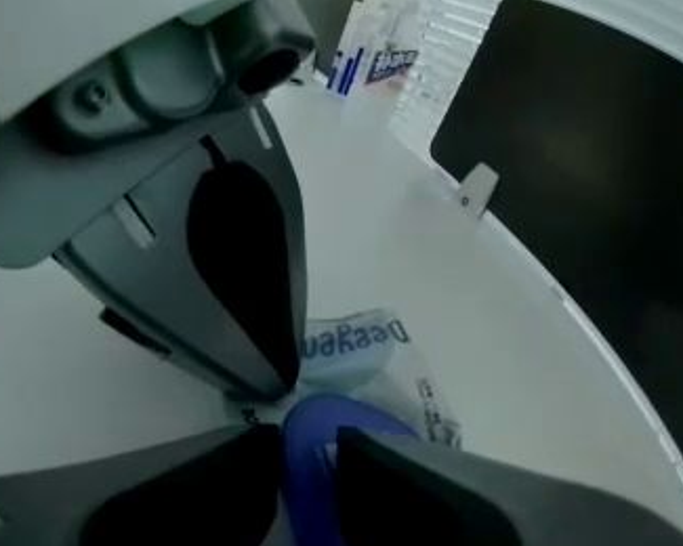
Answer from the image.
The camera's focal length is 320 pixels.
Along the viewing direction, how far away is pixel (343,242)? -> approx. 24.5 centimetres
Figure out whether pixel (30,229) or pixel (478,439) is nearer the camera. -> pixel (30,229)
Range to pixel (343,297)? -> approx. 20.4 centimetres
If you measured straight from pixel (343,242) to pixel (30,229) with a ruler, what would you get? -> approx. 20.6 centimetres
For this photo, is pixel (194,156) or pixel (314,150) closer to the camera? -> pixel (194,156)
From this vantage point, how far off is pixel (471,61)? -> approx. 33.2 centimetres
how far is it pixel (478,439) to pixel (194,156) -> approx. 19.8 centimetres
